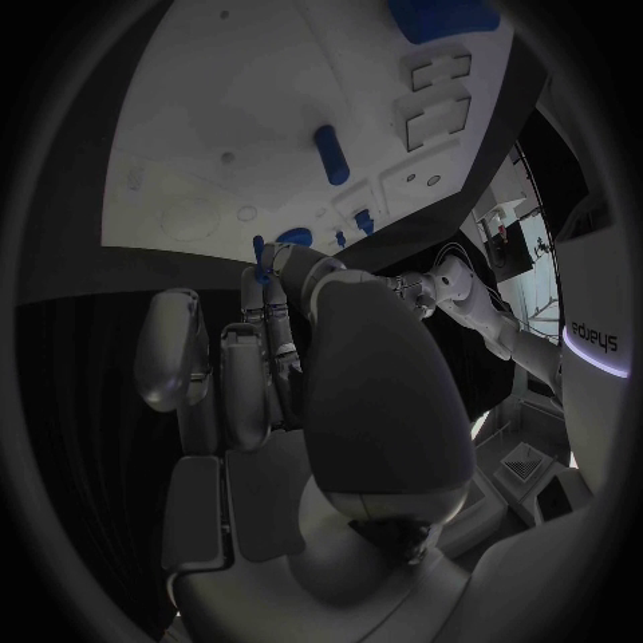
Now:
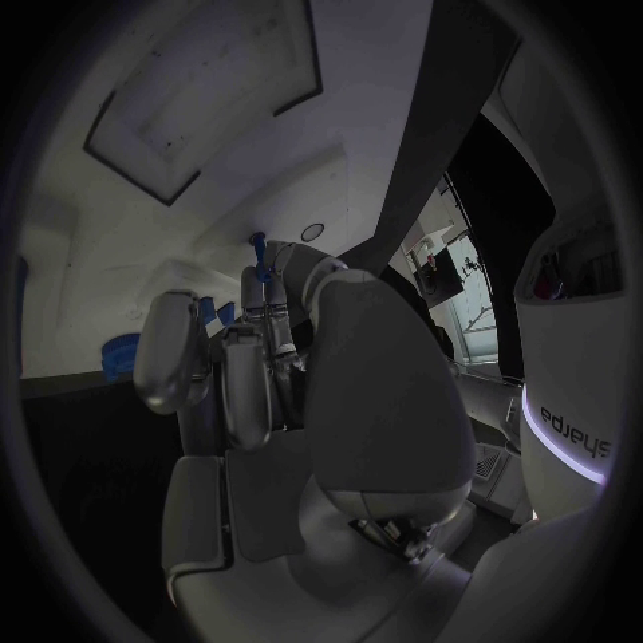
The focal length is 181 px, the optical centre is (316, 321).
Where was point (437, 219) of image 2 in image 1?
[509, 188]
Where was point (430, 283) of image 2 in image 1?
[500, 255]
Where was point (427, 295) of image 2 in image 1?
[497, 268]
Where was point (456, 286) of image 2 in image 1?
[525, 264]
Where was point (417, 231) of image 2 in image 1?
[489, 198]
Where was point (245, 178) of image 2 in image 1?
[420, 147]
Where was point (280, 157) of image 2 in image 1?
[435, 141]
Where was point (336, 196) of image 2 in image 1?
[449, 162]
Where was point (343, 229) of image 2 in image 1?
[446, 182]
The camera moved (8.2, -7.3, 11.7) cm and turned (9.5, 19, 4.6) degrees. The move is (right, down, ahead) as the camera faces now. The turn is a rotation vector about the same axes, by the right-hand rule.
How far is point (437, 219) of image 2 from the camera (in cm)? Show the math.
In image 1: (509, 188)
Lens distortion: too large to triangulate
Estimated depth ≈ 128.4 cm
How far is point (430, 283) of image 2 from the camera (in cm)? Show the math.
In image 1: (500, 255)
Lens distortion: too large to triangulate
Estimated depth ≈ 154.6 cm
